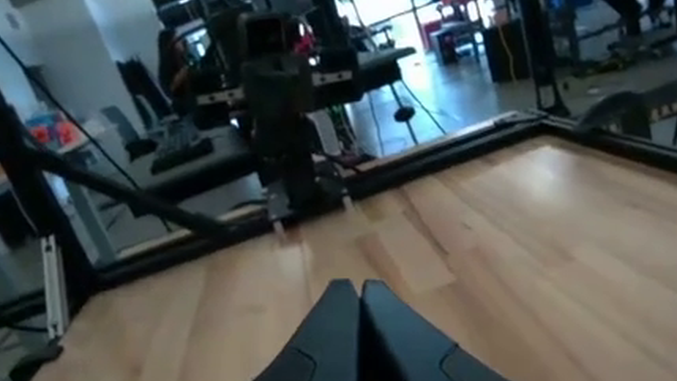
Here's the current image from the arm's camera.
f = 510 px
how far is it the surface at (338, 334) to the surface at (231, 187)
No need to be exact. Roughly 104 cm
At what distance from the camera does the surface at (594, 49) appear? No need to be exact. Roughly 462 cm
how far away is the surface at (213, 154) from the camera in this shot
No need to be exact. Roughly 115 cm
